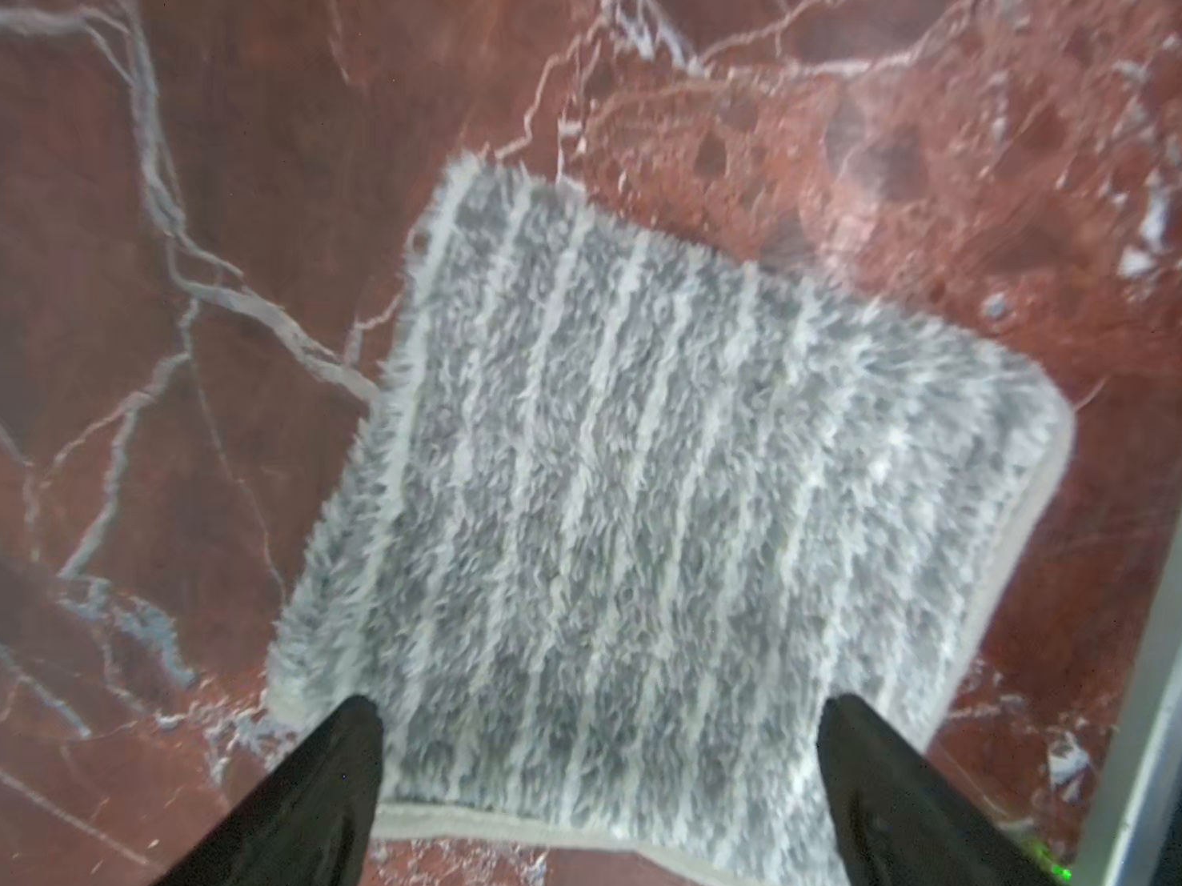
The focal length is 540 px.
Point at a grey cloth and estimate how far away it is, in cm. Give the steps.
Position in the image: (683, 487)
Opposite edges: (567, 829), (764, 272)
Apparent size = sqrt((764 - 567)**2 + (829 - 272)**2) = 591 px
Actual size ~ 11.9 cm
Depth = focal length * actual size / apparent size = 540 * 11.9 / 591 = 10.9 cm
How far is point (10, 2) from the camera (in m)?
0.113
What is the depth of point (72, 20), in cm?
11.3
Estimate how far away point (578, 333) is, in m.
0.114
